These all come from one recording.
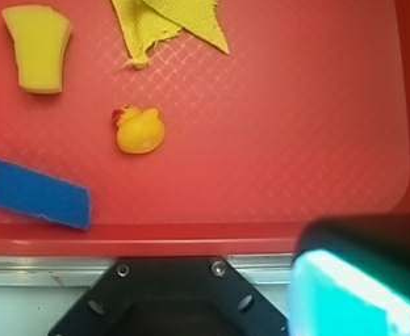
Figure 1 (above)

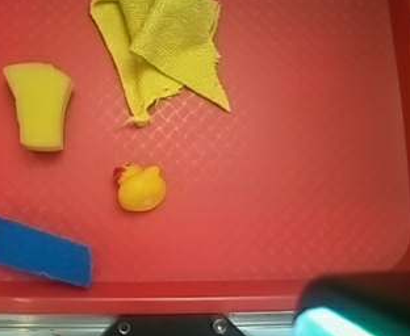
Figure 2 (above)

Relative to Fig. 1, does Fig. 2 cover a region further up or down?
Up
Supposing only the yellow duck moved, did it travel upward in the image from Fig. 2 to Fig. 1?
Yes
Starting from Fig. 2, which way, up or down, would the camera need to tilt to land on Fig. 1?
Down
